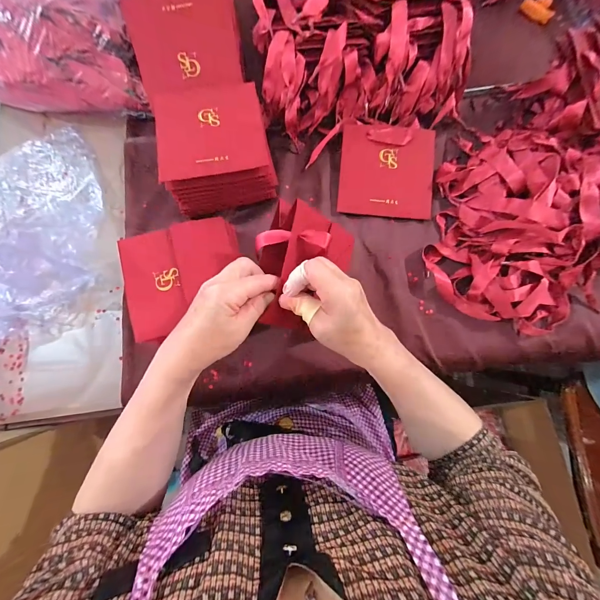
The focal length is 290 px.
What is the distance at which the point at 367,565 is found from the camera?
0.623 feet

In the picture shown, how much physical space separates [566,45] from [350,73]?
282 mm

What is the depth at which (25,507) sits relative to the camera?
1.244 feet

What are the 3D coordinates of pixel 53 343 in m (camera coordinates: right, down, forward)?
(-0.344, 0.061, 0.401)

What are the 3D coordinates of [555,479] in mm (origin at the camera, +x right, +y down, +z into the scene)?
(635, 447, 713)

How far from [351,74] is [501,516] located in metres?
0.526

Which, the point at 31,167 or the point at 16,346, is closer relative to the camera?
the point at 16,346

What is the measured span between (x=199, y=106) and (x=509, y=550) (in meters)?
0.563

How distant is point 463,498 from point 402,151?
44.4 centimetres

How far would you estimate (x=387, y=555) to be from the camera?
0.194m

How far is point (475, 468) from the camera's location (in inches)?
11.49

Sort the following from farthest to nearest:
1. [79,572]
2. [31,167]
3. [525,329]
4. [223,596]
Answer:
[31,167], [525,329], [79,572], [223,596]

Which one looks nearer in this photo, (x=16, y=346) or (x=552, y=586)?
(x=552, y=586)

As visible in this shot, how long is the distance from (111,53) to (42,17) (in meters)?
0.076

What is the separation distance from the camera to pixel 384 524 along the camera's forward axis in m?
0.221

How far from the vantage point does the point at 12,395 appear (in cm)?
38.4

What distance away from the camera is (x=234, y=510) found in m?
0.233

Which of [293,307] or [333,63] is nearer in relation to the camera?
[293,307]

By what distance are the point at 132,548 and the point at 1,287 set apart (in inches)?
14.15

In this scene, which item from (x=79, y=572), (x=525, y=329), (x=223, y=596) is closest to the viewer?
(x=223, y=596)

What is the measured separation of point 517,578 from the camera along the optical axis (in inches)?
7.37

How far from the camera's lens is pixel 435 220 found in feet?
1.420

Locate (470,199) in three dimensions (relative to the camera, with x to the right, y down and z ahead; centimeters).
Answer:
(24.9, -14.7, 41.8)
